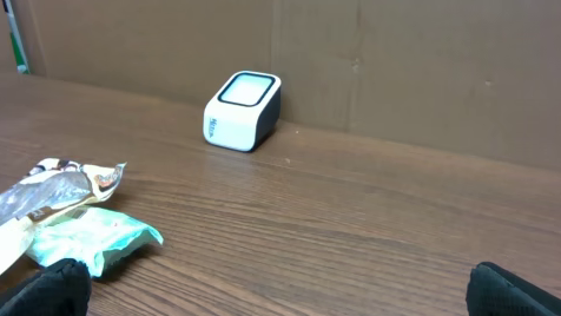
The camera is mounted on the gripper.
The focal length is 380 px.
* **the teal pack depth:** 34 cm.
* **lateral correction for the teal pack:** Left.
